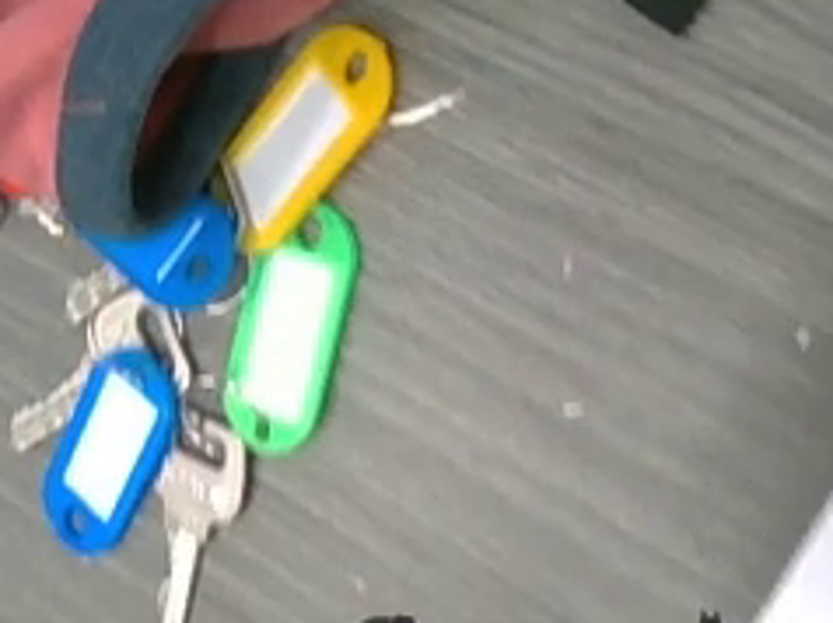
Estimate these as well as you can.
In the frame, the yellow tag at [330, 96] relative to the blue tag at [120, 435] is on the right.
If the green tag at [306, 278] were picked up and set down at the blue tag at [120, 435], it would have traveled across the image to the left.
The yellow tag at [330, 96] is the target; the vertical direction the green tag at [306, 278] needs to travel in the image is up.
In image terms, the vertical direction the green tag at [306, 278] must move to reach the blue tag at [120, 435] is down.
